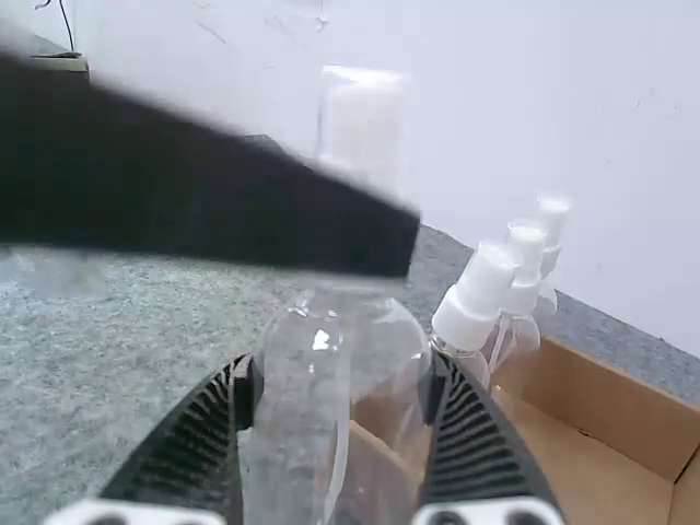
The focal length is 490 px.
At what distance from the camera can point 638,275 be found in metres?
0.410

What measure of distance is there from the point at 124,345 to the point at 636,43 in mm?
426

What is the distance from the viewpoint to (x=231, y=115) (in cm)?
72.6

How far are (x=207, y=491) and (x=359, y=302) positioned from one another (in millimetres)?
49

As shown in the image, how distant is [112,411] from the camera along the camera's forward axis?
0.263 meters

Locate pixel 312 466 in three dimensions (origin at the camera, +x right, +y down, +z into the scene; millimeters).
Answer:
(-12, 50, 123)

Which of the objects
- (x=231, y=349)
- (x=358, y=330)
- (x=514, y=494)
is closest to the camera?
(x=514, y=494)

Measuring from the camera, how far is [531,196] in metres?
0.456

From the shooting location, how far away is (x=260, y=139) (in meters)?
0.696

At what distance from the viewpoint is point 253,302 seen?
0.364 m

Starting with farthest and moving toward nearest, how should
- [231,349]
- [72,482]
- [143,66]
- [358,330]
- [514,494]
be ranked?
[143,66], [231,349], [72,482], [358,330], [514,494]

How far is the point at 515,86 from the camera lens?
445 millimetres

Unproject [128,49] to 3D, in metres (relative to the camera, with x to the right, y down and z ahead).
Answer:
(-0.409, -0.378, 0.871)

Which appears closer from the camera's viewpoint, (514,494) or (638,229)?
(514,494)

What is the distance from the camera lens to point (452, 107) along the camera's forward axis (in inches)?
19.28

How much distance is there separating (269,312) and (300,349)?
9.68 inches

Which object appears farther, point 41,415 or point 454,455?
point 41,415

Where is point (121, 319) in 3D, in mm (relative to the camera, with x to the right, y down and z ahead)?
(-156, 36, 323)

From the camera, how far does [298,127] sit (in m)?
0.642

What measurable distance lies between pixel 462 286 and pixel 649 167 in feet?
0.941

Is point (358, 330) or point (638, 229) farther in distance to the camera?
point (638, 229)

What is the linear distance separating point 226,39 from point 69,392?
561 millimetres

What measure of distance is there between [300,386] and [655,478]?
258mm
